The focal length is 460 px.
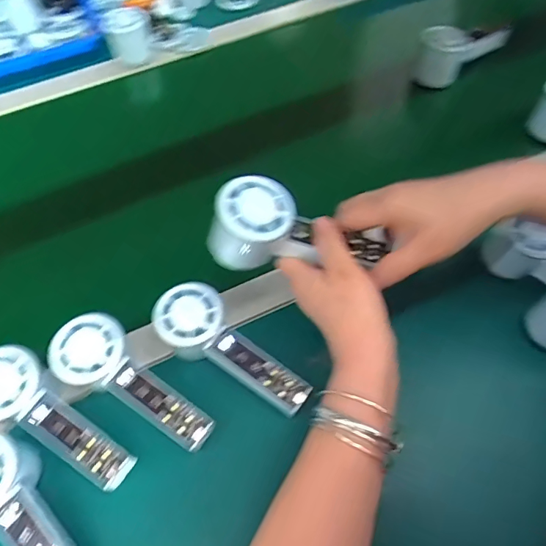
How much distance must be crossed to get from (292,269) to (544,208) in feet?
0.631

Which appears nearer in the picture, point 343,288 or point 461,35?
point 343,288

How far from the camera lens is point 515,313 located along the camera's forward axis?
1.509 ft

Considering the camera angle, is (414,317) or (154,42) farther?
(154,42)

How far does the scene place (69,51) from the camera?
662 mm

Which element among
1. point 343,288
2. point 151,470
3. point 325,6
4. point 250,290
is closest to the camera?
point 343,288

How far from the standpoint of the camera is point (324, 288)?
34.8 centimetres

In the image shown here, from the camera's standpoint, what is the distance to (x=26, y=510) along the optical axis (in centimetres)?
35.1

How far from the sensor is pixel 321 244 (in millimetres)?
370

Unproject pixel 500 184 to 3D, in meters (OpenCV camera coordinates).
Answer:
(0.162, -0.063, 0.330)

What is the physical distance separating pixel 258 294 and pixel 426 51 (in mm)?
407

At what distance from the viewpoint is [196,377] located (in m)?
0.435

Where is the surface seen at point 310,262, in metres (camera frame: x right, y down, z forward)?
(0.030, -0.009, 0.374)

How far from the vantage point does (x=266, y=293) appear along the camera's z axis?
479mm

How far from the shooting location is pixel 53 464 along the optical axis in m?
0.393

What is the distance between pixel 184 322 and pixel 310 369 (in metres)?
0.128

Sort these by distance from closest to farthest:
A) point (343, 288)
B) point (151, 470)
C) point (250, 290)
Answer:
1. point (343, 288)
2. point (151, 470)
3. point (250, 290)

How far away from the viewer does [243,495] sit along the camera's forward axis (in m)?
0.407

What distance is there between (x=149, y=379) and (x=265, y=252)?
0.150 meters

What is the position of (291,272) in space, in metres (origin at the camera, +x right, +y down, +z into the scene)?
(0.015, 0.000, 0.377)

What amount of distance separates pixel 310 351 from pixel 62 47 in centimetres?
57.0

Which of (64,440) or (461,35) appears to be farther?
(461,35)

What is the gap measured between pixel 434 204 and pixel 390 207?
0.033m
